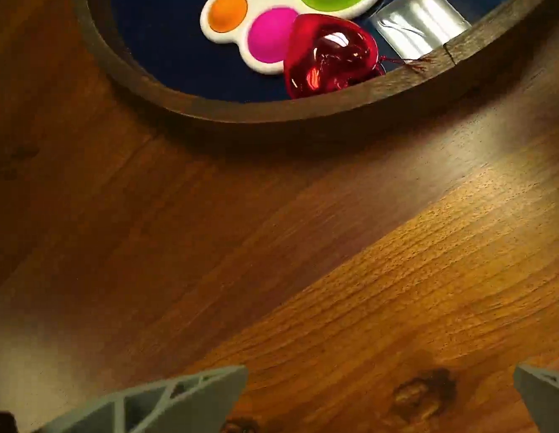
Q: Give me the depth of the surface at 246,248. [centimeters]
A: 30.3 cm.
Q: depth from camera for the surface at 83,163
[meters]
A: 0.378 m.
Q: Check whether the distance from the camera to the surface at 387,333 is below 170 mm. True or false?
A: False.
